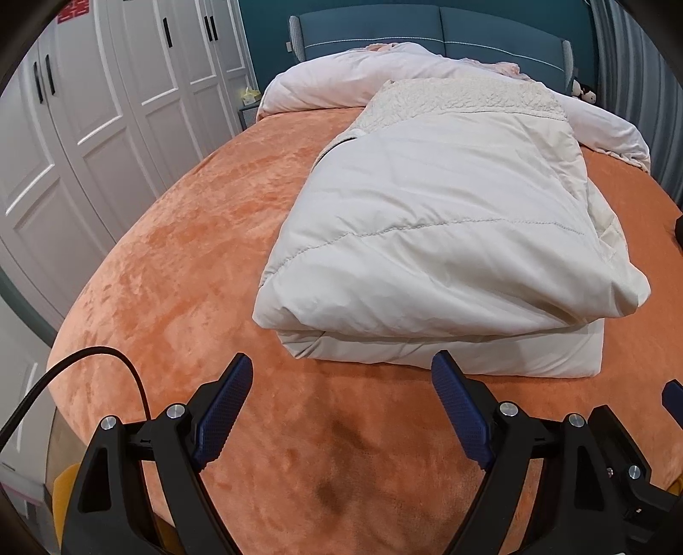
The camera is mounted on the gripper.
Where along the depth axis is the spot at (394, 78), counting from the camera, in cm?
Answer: 66.0 cm
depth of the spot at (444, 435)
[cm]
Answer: 14.9 cm
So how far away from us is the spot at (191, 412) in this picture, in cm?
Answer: 7.1 cm
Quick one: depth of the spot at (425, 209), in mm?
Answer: 118 mm
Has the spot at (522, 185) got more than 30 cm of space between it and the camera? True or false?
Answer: False
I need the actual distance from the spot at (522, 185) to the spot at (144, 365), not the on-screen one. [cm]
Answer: 34.7 cm
